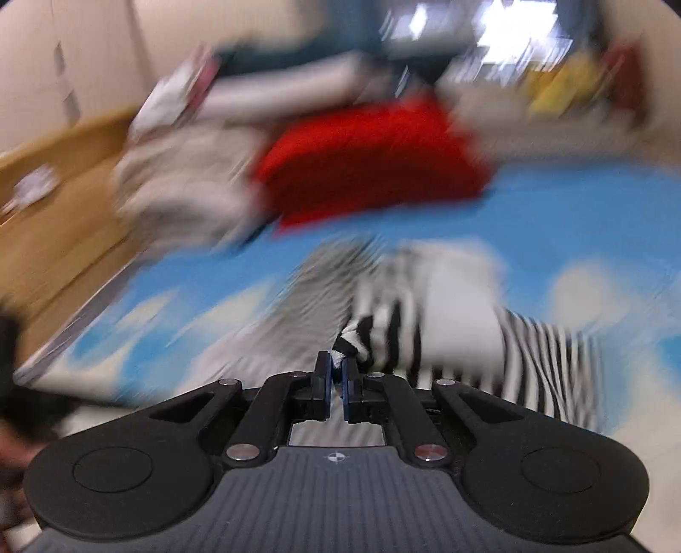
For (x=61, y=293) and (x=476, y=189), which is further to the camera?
(x=61, y=293)

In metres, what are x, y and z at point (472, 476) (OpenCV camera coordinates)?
(0.025, 0.035, 0.047)

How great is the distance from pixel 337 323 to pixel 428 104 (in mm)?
639

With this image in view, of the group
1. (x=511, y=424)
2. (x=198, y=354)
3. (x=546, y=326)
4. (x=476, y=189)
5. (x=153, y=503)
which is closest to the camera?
(x=153, y=503)

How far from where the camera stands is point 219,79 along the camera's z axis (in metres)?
0.823

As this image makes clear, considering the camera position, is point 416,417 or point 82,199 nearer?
point 416,417

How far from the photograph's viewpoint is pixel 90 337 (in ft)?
2.164

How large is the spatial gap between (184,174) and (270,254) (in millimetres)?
409

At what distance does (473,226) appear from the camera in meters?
0.607

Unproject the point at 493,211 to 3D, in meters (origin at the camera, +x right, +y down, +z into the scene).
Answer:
(0.353, -0.164, 0.639)

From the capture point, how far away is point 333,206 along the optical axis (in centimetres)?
79.3

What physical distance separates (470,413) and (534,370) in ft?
1.000

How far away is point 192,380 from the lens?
1.448 ft

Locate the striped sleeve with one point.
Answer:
[383,336]

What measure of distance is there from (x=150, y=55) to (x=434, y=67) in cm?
138.5

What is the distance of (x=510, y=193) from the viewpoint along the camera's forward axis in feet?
2.268

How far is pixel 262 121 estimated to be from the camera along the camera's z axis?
78.4cm

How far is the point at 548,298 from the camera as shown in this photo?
0.384 metres
